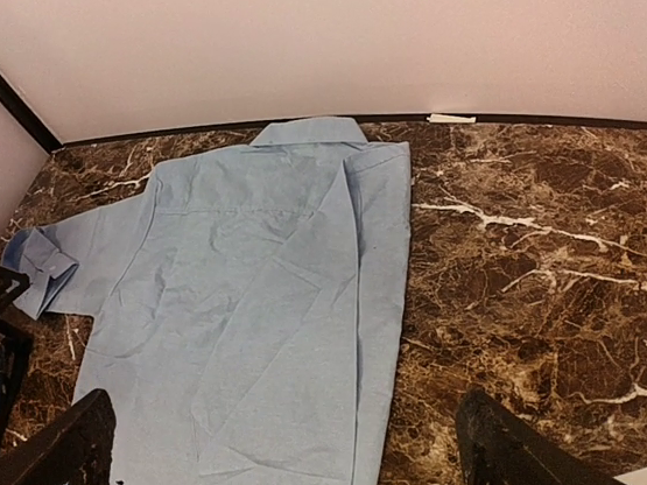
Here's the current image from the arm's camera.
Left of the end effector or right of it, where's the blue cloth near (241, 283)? left
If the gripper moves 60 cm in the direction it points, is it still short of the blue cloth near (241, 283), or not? Nope.
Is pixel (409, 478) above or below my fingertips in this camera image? Below.
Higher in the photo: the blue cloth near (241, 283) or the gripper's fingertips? The blue cloth near (241, 283).
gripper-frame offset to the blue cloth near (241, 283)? 4.6 cm left, 15.8 cm down, 28.2 cm forward.
